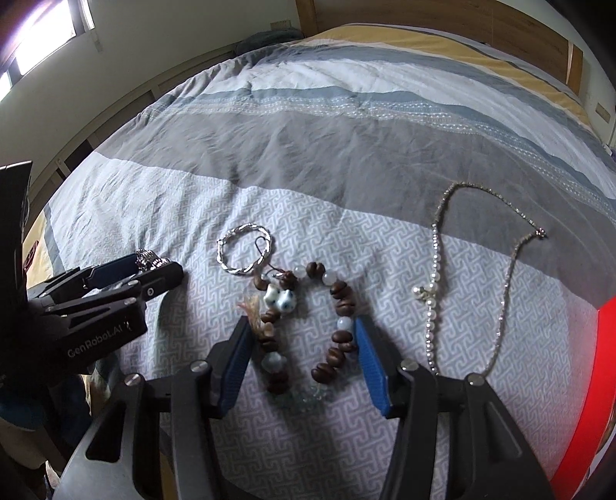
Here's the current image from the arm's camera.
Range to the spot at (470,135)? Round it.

approx. 0.19 m

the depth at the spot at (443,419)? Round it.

approx. 0.08 m

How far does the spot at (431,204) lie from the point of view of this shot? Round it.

approx. 0.15 m

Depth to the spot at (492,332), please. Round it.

approx. 0.09 m

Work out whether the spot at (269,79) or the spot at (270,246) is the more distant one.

the spot at (269,79)

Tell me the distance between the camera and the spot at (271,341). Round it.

approx. 0.11 m

